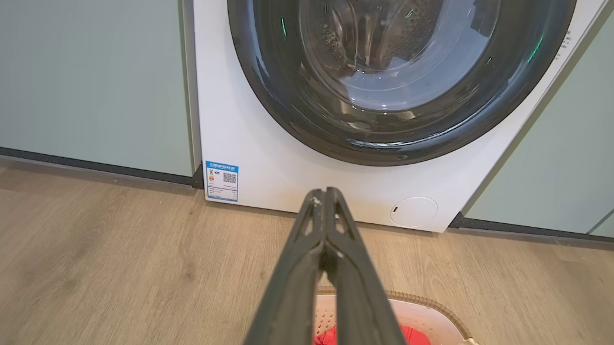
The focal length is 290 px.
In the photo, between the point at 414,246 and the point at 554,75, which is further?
the point at 414,246

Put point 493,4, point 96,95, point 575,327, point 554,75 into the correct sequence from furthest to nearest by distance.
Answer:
point 575,327 > point 96,95 > point 554,75 > point 493,4

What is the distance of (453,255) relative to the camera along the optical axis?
724 millimetres

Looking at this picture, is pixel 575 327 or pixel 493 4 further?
pixel 575 327

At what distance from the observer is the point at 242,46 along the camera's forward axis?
0.428m

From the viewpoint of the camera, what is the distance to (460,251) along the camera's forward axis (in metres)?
0.740

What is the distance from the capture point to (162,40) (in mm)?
465

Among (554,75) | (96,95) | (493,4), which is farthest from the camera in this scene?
(96,95)

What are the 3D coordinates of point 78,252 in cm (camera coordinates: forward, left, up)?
(59.5, 44.6, -15.6)

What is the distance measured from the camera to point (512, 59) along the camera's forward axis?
417mm

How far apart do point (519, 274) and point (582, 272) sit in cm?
25.1

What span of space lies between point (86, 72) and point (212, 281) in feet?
1.436

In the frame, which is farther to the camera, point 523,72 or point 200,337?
point 200,337

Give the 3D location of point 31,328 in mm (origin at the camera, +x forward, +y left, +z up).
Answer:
(482, 441, -250)

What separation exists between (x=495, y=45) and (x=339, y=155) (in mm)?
312

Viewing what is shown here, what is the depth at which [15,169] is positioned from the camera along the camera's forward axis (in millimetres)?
722

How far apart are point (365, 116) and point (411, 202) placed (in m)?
0.268

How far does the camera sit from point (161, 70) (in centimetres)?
50.0

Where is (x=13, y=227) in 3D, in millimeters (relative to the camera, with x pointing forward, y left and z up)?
(612, 596, -112)

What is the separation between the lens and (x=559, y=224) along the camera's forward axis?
73.7 centimetres

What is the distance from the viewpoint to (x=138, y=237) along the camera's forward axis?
2.096ft

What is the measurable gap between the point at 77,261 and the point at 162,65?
1.343 feet

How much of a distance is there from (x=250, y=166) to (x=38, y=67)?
40.0 centimetres
